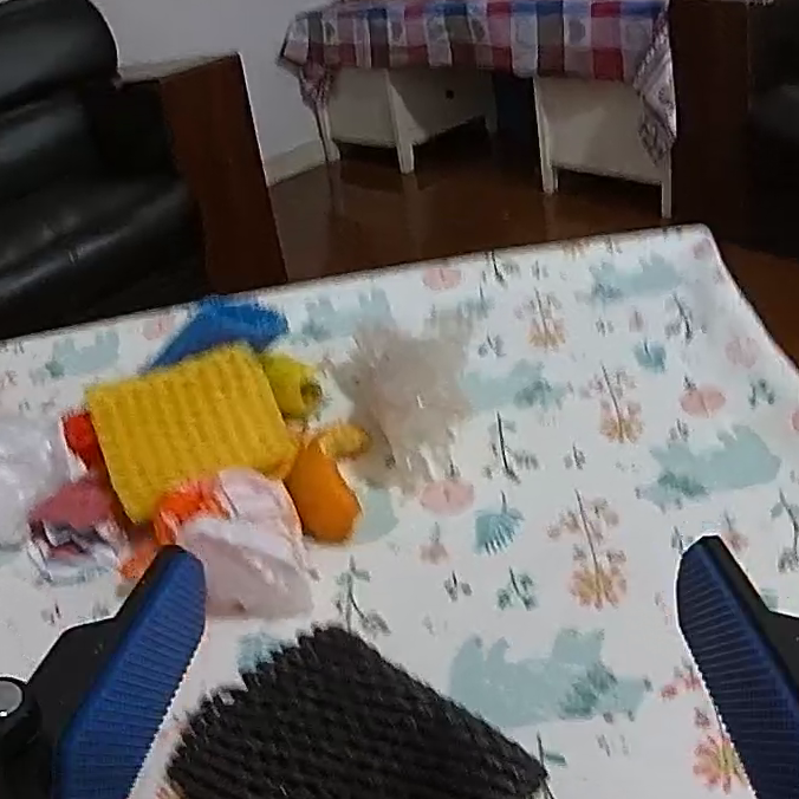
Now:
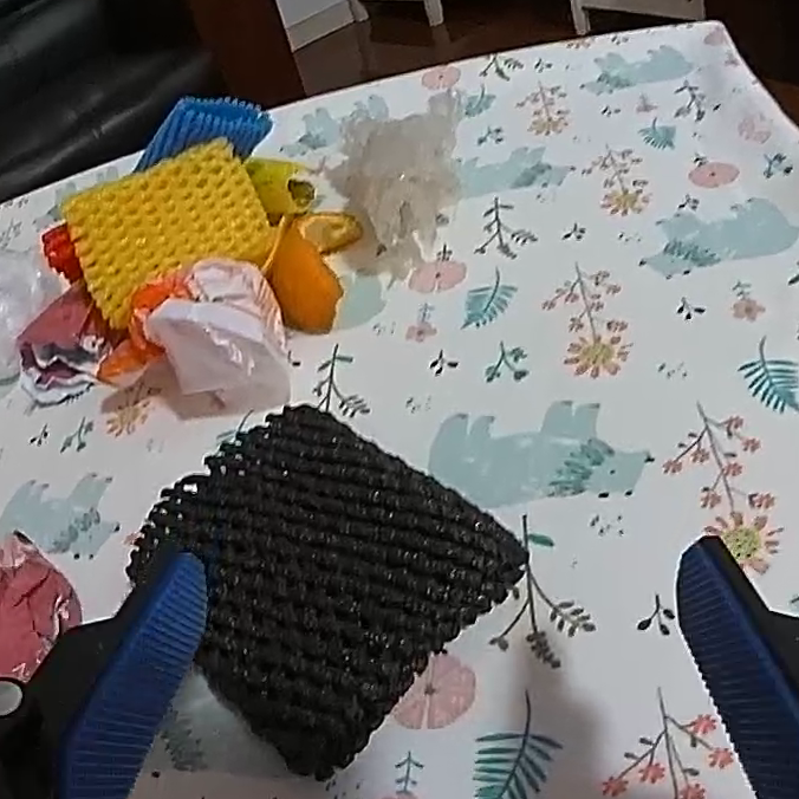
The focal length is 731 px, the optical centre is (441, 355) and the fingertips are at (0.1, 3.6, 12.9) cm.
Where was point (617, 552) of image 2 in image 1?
[622, 770]
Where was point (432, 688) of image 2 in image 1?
out of view
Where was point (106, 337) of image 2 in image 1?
[125, 528]
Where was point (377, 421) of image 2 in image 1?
[398, 641]
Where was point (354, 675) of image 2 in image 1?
out of view
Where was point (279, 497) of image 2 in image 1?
[318, 716]
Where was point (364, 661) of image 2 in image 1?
out of view
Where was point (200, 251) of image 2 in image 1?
[224, 459]
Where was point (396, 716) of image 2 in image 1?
out of view
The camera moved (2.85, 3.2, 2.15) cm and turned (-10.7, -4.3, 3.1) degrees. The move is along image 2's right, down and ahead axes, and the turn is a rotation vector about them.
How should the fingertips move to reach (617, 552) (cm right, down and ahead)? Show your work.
Match in image 1: (622, 770)
Lens distortion: too large to triangulate
Estimated depth ≈ 17.9 cm
Right of the camera ≈ 4.5 cm
Down from the camera ≈ 5.1 cm
From the fingertips = (right, down, depth) - fingertips = (4.5, 5.1, 17.9) - (0.1, 3.6, 12.9) = (4.4, 1.5, 5.0) cm
Between the fingers? no
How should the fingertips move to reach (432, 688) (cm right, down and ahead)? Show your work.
Match in image 1: out of view, so can't triangulate
Estimated depth ≈ 16.3 cm
Right of the camera ≈ -0.2 cm
Down from the camera ≈ 8.0 cm
From the fingertips = (right, down, depth) - fingertips = (-0.2, 8.0, 16.3) - (0.1, 3.6, 12.9) = (-0.3, 4.4, 3.4) cm
Between the fingers? no
